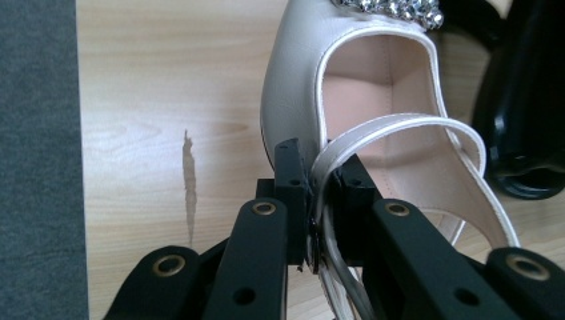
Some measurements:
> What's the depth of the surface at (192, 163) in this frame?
237 mm
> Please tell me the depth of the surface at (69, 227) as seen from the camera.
737 mm
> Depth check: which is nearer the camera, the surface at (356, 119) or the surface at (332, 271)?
The surface at (332, 271)
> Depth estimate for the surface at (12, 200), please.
697 mm
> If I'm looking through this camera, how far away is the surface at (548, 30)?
177 mm
